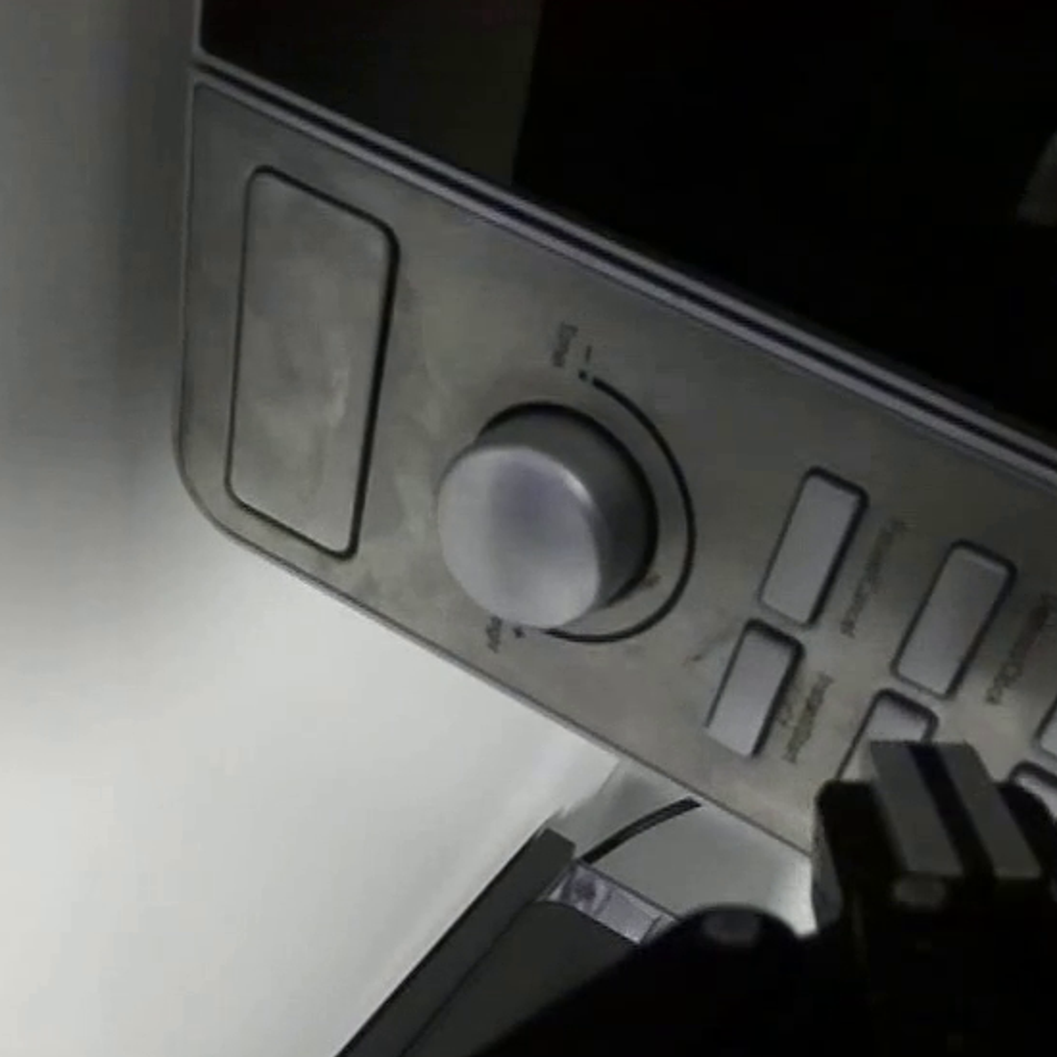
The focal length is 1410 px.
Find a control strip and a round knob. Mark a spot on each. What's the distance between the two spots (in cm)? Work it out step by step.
Control strip: pixel (648, 391), depth ≈ 18.7 cm
Round knob: pixel (546, 517), depth ≈ 19.2 cm
Difference across the image ≈ 2.2 cm
Depth difference = 19.2 - 18.7 = 0.5 cm
Distance = √(difference across the image² + depth difference²) = √(2.2² + 0.5²) = 2.3 cm
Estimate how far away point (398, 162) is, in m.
0.188
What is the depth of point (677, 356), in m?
0.183
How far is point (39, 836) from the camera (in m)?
0.274
